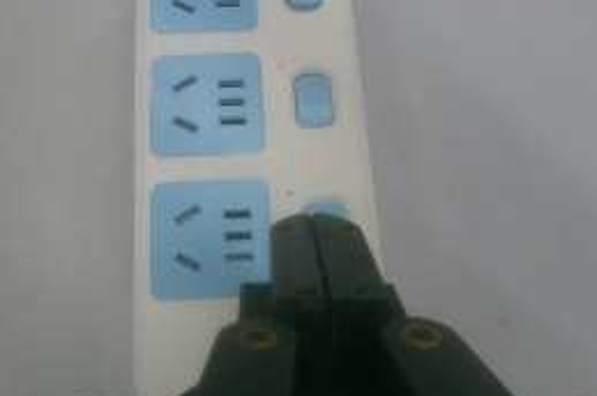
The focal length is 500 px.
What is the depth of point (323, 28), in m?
0.162
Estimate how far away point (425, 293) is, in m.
0.172
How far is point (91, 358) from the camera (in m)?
0.162
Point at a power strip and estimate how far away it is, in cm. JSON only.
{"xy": [252, 146], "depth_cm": 15.0}
